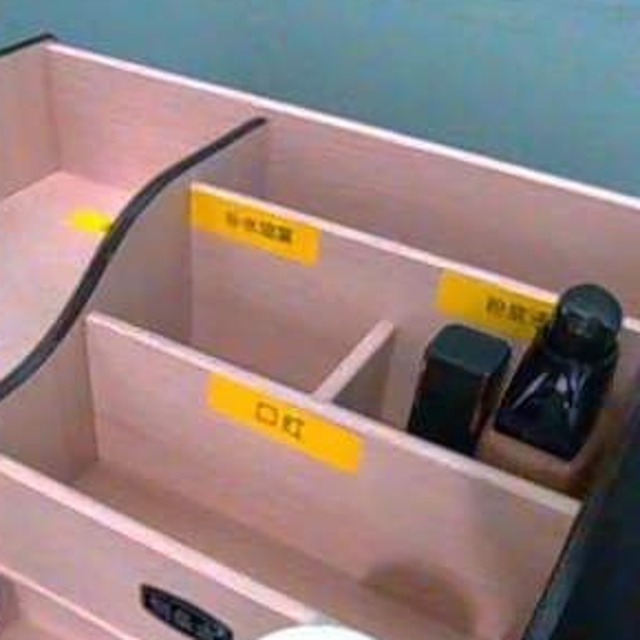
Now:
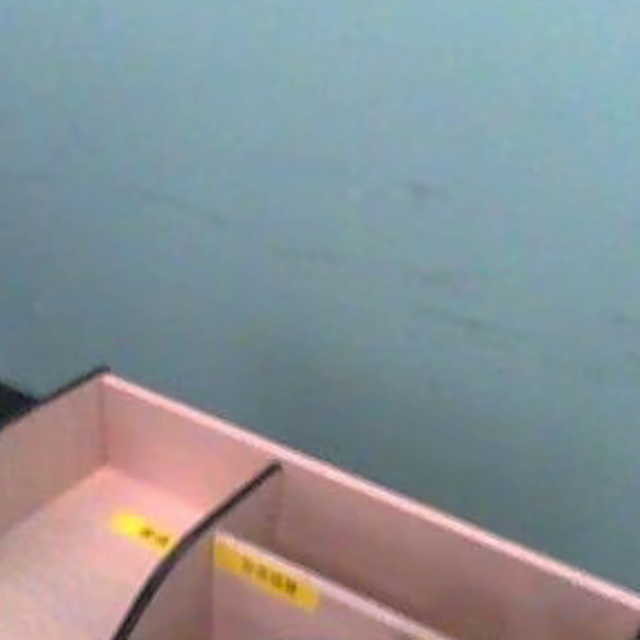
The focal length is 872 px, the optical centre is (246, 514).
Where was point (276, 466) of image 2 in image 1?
[262, 120]
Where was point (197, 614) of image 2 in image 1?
[173, 288]
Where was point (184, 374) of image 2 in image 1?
hidden
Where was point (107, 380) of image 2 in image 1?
[52, 48]
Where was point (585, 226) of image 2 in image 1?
out of view
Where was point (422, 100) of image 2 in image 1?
out of view
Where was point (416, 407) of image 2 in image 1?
[415, 98]
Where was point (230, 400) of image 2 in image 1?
hidden
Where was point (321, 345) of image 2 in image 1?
[303, 33]
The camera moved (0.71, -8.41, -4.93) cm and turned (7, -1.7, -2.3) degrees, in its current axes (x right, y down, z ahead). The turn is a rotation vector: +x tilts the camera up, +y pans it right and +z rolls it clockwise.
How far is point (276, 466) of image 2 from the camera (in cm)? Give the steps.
Match in image 1: (262, 120)
Lens distortion: small
With the camera's turn undone = (262, 120) rotated by (-7, 1.7, 2.3) degrees = (300, 243)
Parallax in y = 243 − 466 = -223 px
Pixels from centre = 243 − 514 = -271 px
Depth = (focal length × move down − pixels from centre × move ahead) / parallax = (872 × (-8.41) − (-271) × (-4.93)) / (-223) = (-7333.52 − 1336.03) / (-223) = -8669.55 / (-223) = 38.9 cm
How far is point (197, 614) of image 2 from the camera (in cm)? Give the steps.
Match in image 1: (173, 288)
Lens distortion: small
With the camera's turn undone = (173, 288) rotated by (-7, 1.7, 2.3) degrees = (207, 397)
Parallax in y = 397 − 614 = -217 px
Pixels from centre = 397 − 514 = -117 px
Depth = (focal length × move down − pixels from centre × move ahead) / parallax = (872 × (-8.41) − (-117) × (-4.93)) / (-217) = (-7333.52 − 576.81) / (-217) = -7910.33 / (-217) = 36.5 cm
